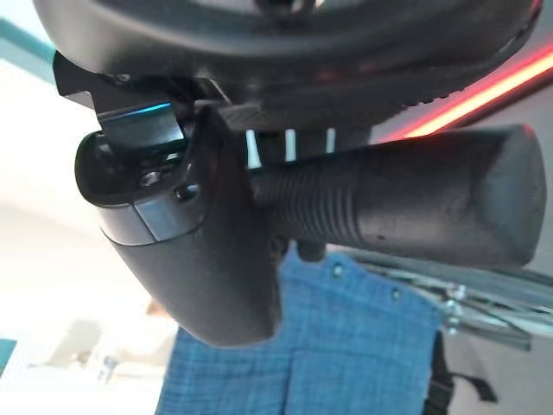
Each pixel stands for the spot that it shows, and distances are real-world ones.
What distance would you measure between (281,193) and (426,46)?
4.9cm

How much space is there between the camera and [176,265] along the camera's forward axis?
0.063 meters

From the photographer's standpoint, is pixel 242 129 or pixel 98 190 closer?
pixel 98 190

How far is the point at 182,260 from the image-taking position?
62 mm

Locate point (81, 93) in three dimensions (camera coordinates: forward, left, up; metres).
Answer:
(0.053, 0.039, 0.024)

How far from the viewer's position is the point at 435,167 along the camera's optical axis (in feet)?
0.185

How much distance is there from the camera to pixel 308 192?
7.6 centimetres

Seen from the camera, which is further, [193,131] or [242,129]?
[242,129]

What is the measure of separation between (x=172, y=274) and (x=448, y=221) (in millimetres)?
64

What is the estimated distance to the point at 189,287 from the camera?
6.8 cm

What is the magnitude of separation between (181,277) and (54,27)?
53 mm

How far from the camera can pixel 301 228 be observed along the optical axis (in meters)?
0.080

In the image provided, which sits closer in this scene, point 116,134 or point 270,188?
point 116,134

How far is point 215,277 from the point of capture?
2.66 inches

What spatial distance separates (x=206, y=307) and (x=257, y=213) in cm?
3.0

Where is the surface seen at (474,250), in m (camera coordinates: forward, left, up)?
(0.056, -0.042, -0.008)

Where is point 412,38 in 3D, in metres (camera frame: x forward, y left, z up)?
(0.042, -0.022, 0.028)

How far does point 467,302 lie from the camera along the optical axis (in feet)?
1.190

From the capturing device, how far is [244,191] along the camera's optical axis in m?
0.071

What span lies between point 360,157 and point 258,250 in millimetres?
38
